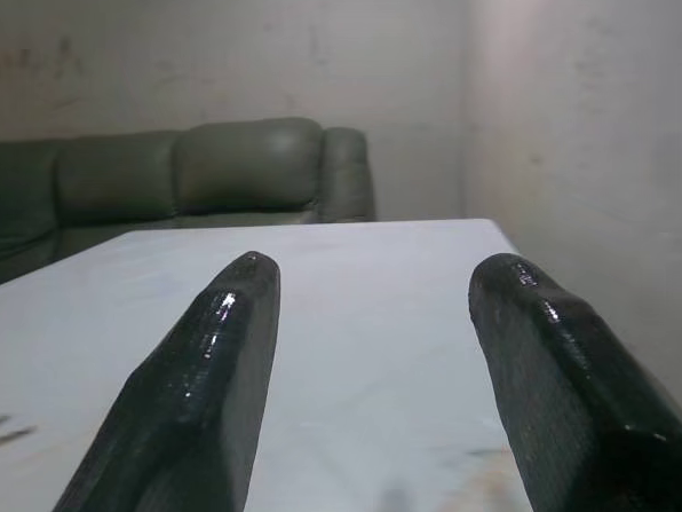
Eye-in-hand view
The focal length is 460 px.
sensor-to-point at (252, 314) distance	0.074m
the point at (250, 283) depth estimate	0.081m
direct distance the point at (583, 329)–the point at (509, 364)	0.017m
sensor-to-point at (545, 28) distance	0.806m
measured distance the point at (250, 283) to the point at (252, 314)	0.009m
viewer distance to the point at (509, 364)	0.082m
spatial distance the point at (81, 280) to the point at (21, 406)	0.434m
additional distance the point at (81, 280) beyond the point at (583, 329)	0.687m
